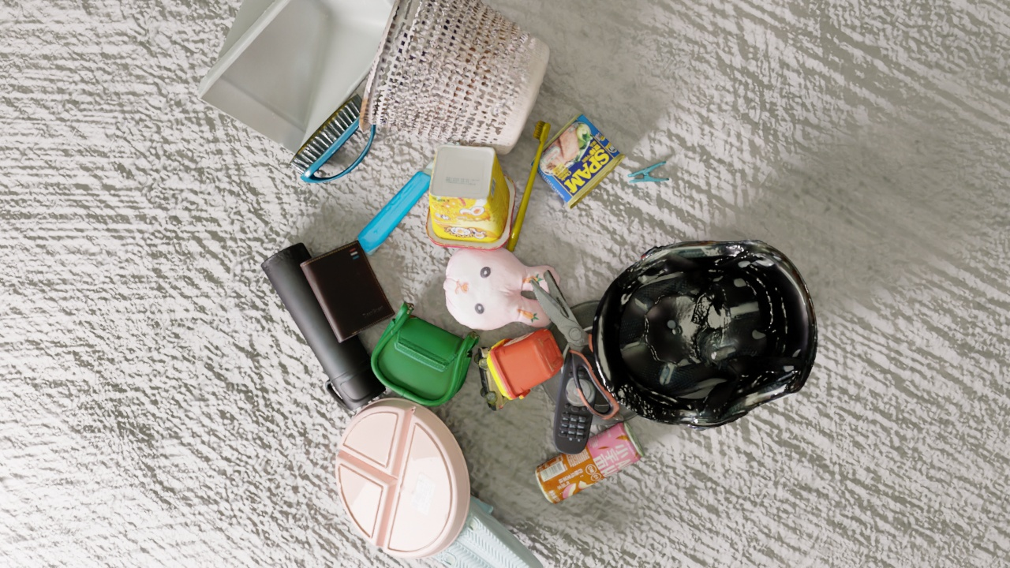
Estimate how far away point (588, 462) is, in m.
0.977
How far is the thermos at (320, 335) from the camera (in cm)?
103.2
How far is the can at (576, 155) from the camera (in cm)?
97.4
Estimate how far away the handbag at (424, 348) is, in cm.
101.3
